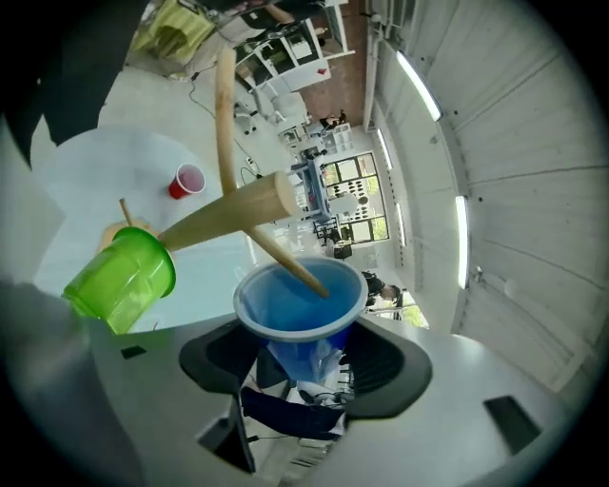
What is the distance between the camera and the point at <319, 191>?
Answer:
About 1.98 metres.
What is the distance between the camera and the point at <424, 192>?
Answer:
About 2.49 metres.
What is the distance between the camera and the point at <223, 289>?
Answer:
About 0.38 metres.
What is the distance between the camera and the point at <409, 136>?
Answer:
About 2.33 metres.
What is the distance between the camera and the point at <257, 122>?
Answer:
About 2.11 metres.
